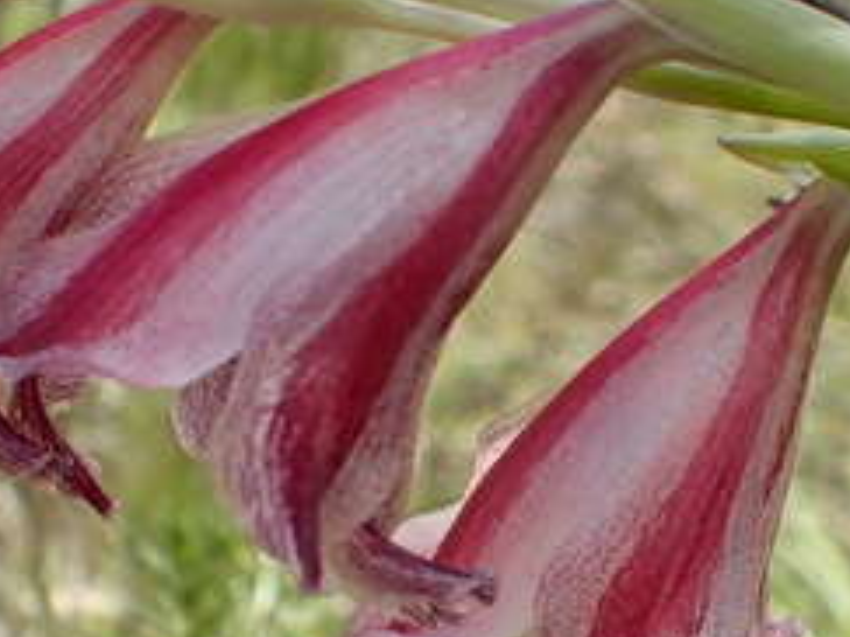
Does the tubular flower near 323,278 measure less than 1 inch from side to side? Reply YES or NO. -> NO
